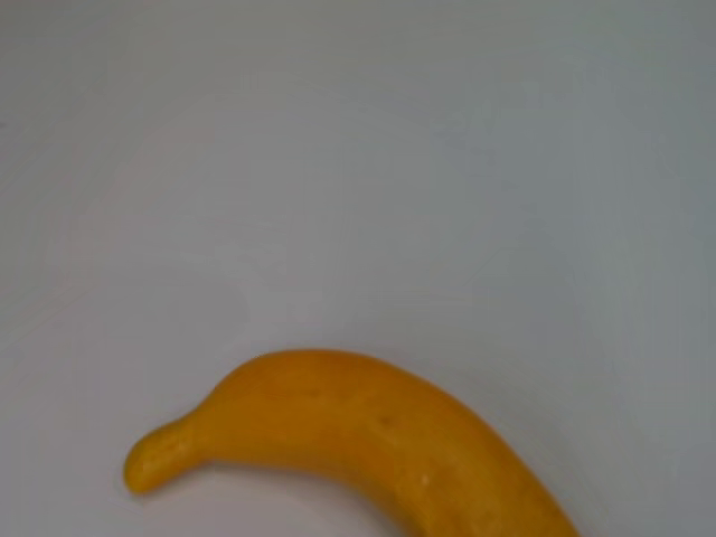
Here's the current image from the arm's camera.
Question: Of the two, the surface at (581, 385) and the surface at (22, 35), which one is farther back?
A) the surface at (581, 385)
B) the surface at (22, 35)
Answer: B) the surface at (22, 35)

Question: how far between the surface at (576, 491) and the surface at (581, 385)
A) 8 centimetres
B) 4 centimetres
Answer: B) 4 centimetres

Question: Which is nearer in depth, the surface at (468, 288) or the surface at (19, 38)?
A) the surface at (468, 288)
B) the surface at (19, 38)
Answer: A) the surface at (468, 288)

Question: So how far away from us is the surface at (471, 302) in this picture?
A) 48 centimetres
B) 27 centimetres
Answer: B) 27 centimetres

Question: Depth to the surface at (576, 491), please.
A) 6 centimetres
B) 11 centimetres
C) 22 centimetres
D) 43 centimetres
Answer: C) 22 centimetres

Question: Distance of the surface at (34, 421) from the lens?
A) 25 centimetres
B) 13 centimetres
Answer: A) 25 centimetres

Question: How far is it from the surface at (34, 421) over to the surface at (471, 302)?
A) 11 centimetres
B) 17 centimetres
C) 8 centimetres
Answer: B) 17 centimetres

